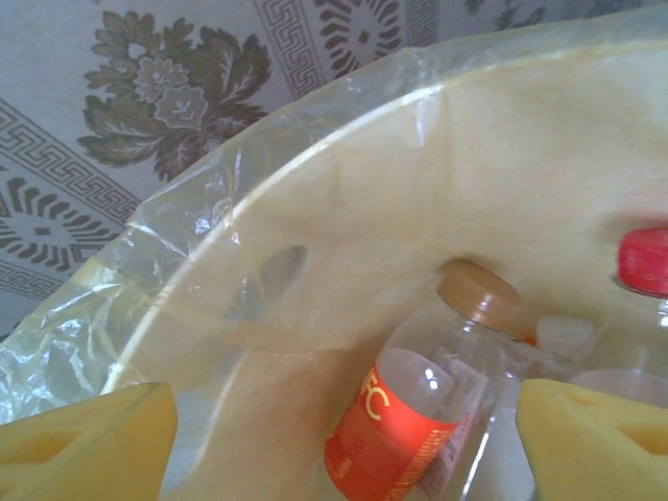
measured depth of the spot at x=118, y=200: 15.7 cm
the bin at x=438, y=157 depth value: 12.4 cm
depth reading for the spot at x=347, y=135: 10.5 cm
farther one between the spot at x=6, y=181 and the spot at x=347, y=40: The spot at x=347, y=40
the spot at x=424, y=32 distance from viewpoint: 16.6 cm
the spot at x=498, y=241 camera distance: 17.6 cm
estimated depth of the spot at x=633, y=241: 15.2 cm
